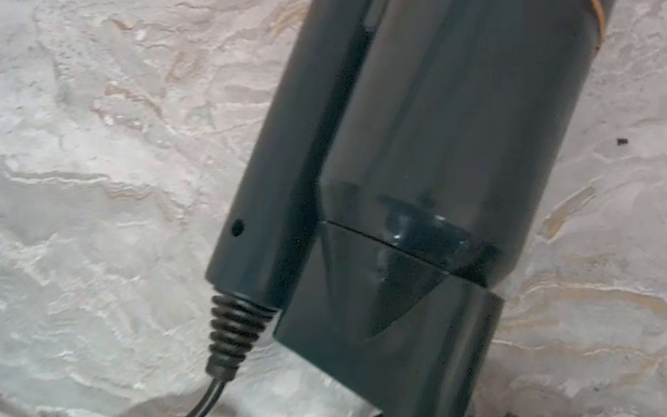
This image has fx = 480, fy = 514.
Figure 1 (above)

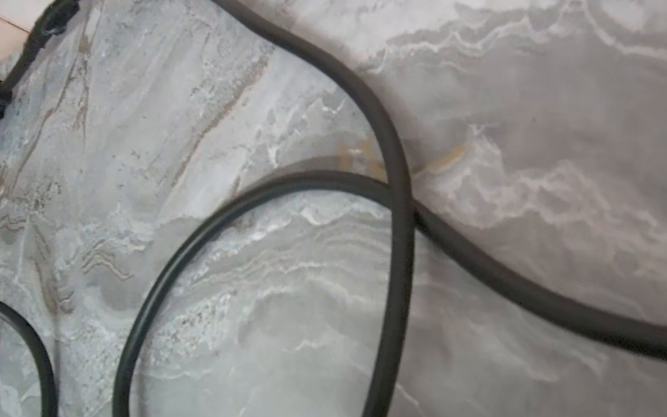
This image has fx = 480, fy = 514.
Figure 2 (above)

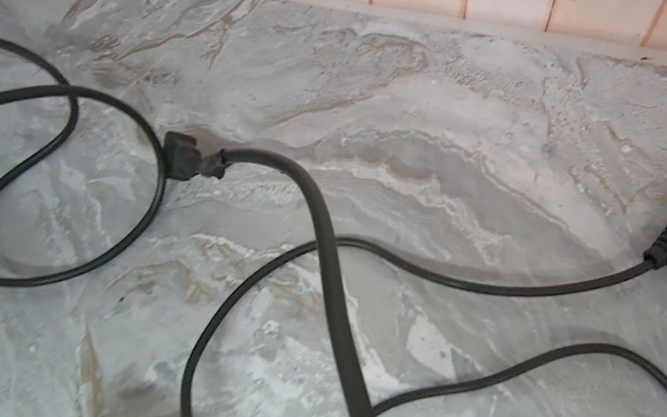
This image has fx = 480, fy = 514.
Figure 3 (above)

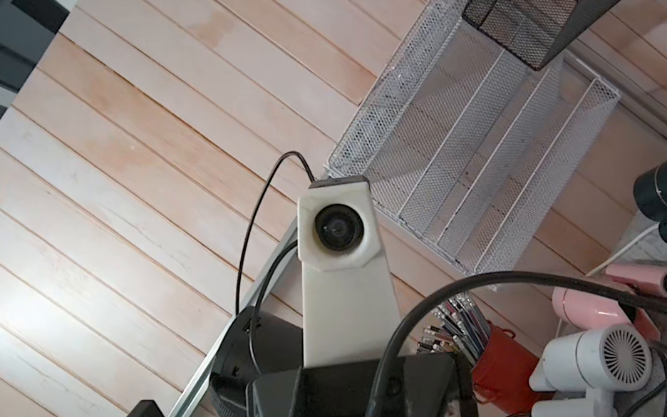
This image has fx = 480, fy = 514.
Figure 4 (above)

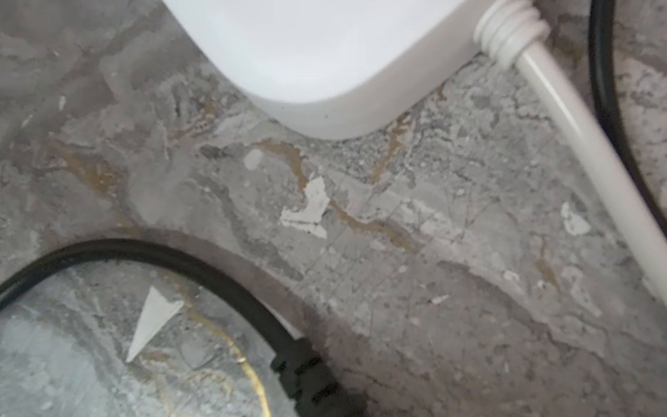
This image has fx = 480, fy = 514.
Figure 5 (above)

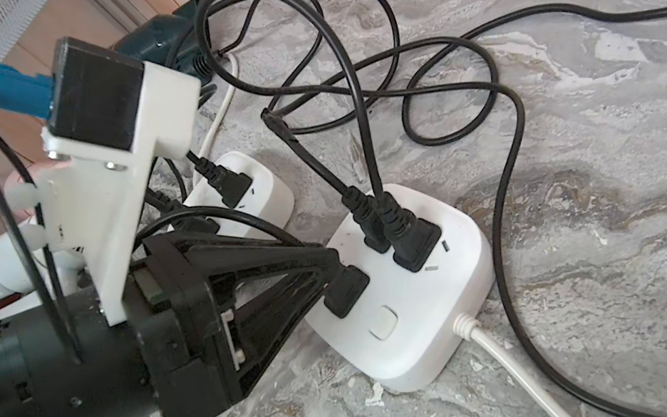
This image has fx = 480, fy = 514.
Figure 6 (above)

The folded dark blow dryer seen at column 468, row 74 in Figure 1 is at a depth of 12.2cm.
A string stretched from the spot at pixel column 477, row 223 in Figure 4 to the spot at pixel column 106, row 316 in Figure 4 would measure 60.5cm.
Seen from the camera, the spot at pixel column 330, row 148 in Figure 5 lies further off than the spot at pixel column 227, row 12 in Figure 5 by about 2.3cm.
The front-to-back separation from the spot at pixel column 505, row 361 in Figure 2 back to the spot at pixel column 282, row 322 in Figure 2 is 4.2cm.
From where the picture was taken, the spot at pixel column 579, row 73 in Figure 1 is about 12.9cm away.
